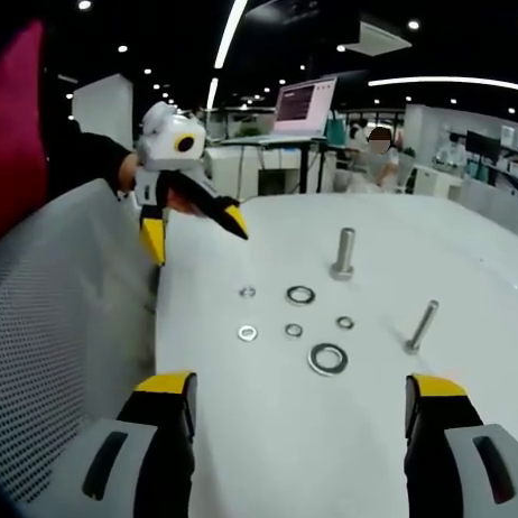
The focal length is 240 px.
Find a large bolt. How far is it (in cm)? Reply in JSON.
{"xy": [341, 270], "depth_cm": 30.5}
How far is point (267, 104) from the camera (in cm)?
397.4
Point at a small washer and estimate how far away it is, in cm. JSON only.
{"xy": [298, 295], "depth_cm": 27.5}
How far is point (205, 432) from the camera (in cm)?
13.4
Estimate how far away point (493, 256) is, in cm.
42.7
